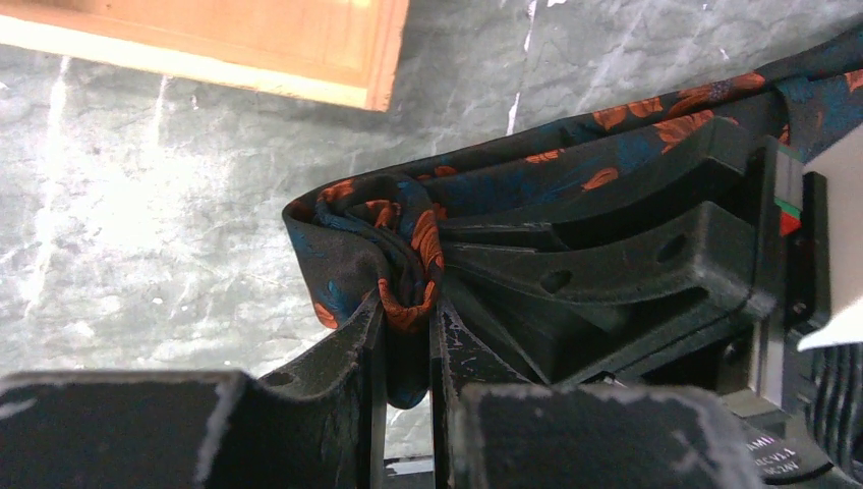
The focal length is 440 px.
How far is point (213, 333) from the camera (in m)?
0.20
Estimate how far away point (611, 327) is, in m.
0.12
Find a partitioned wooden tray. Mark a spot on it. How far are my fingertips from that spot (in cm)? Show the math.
Where the fingertips would meet: at (412, 298), depth: about 14.9 cm
Partitioned wooden tray: at (297, 48), depth: about 15.6 cm
Forward = object depth - fingertip depth = 15.6 - 14.9 = 0.7 cm
Right of the fingertips: about -4.1 cm
Down from the fingertips: about -8.8 cm
Total distance = sqrt(forward^2 + right^2 + down^2) = sqrt(0.7^2 + (-4.1)^2 + (-8.8)^2) = 9.7 cm
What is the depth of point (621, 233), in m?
0.13
